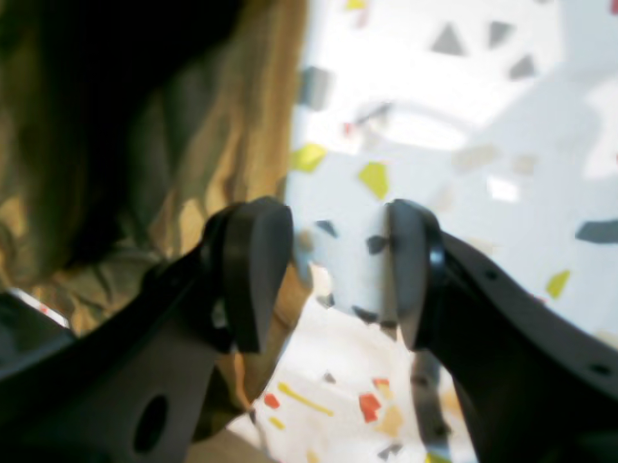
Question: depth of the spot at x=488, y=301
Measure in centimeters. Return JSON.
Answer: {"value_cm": 6.6}

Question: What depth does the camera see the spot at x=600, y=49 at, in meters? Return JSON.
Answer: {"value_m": 0.083}

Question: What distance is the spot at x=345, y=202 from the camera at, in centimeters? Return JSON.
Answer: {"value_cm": 12.6}

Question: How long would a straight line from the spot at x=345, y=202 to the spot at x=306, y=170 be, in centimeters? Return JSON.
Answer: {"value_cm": 1.8}

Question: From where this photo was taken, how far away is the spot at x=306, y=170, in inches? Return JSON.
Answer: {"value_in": 5.0}

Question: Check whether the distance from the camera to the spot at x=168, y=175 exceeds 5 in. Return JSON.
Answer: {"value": true}

